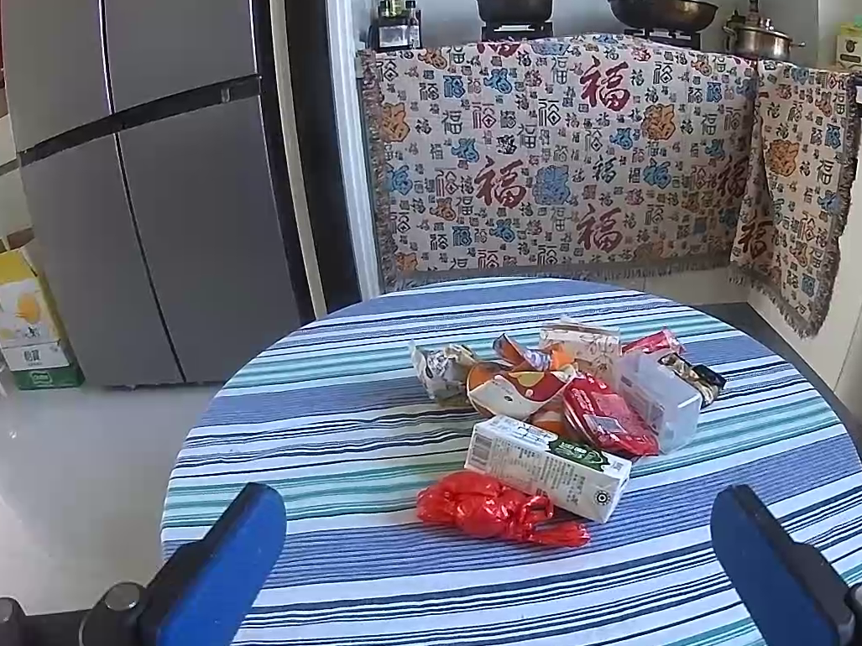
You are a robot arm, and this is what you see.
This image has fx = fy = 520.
The flat red packet — how wide is it in reality in m? Round it. Number only. 0.08
what depth is the crumpled red plastic wrapper at
Use m. Round it. Number only. 0.35
How long would a straight line from the crumpled red plastic wrapper near [498, 506] to the stove cabinet near [556, 155] be in m? Round it. Number only. 0.94
